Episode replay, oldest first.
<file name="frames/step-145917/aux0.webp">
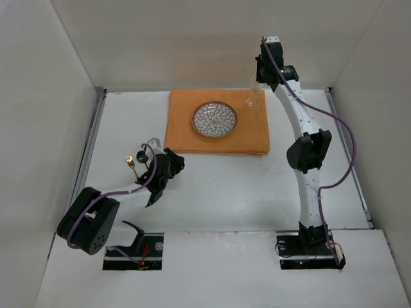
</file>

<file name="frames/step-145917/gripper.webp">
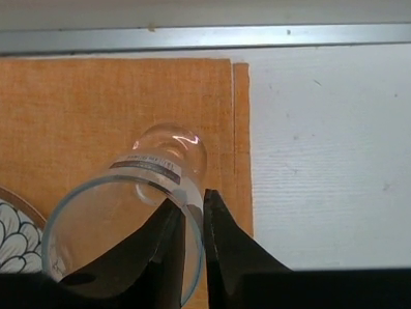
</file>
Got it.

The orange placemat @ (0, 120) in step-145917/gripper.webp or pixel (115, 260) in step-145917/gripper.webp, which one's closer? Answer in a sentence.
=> Looking at pixel (115, 260) in step-145917/gripper.webp and the orange placemat @ (0, 120) in step-145917/gripper.webp, what sits nearer the lens is pixel (115, 260) in step-145917/gripper.webp.
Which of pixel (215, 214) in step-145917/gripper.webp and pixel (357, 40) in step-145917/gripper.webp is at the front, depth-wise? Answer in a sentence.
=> Looking at pixel (215, 214) in step-145917/gripper.webp and pixel (357, 40) in step-145917/gripper.webp, the camera sits closer to pixel (215, 214) in step-145917/gripper.webp.
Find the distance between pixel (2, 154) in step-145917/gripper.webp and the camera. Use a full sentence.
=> The distance from the camera to pixel (2, 154) in step-145917/gripper.webp comes out to 0.348 m.
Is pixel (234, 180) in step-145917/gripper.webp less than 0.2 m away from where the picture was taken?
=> No
